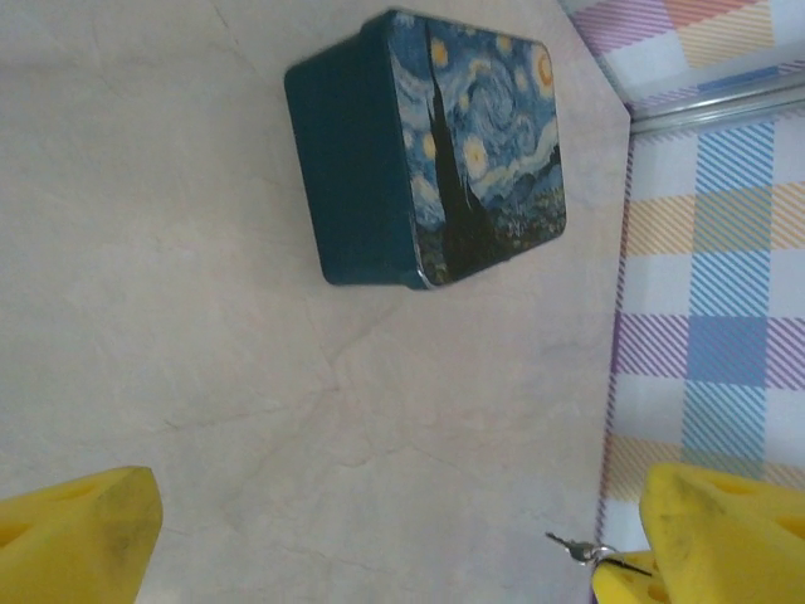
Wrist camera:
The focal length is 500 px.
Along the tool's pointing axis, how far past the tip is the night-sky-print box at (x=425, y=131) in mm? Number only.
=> 176
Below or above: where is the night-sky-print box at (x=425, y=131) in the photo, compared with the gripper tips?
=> above
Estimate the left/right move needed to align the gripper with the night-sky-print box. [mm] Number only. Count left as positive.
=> -14
